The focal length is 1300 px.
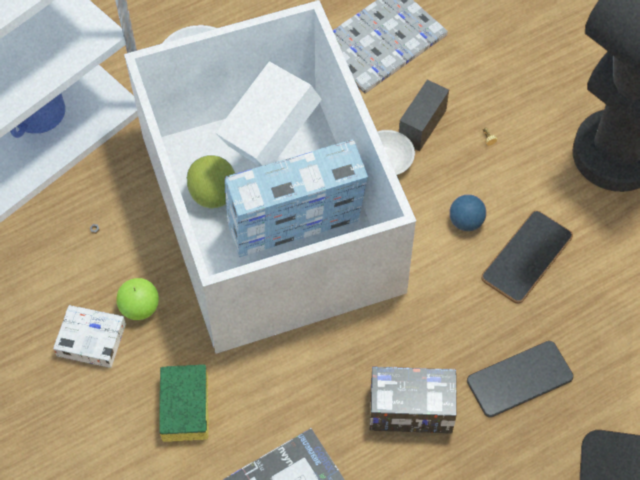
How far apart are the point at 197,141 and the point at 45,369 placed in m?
0.442

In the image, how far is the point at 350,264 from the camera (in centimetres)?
181.0

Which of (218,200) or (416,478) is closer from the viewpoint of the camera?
(416,478)

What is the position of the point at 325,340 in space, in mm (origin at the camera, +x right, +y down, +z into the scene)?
(8, 148, 1920)

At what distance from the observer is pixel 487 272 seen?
196.4cm

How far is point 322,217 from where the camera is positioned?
6.375 feet

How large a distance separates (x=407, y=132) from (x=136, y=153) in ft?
1.417

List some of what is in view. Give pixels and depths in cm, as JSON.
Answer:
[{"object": "block", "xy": [424, 113], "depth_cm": 204.1}, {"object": "box", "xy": [413, 400], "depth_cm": 179.8}]

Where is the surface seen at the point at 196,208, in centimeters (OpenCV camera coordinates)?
(-19.2, -4.9, 202.6)

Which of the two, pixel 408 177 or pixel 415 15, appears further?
pixel 415 15

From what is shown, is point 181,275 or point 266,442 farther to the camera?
point 181,275

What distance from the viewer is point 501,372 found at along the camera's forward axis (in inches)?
74.23

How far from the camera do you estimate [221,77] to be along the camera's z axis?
200.7 centimetres

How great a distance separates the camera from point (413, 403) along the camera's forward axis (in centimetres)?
179.6

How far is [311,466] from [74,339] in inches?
15.43

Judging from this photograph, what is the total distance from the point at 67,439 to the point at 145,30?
727 millimetres

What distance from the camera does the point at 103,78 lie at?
2128 millimetres

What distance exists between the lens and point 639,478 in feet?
5.926
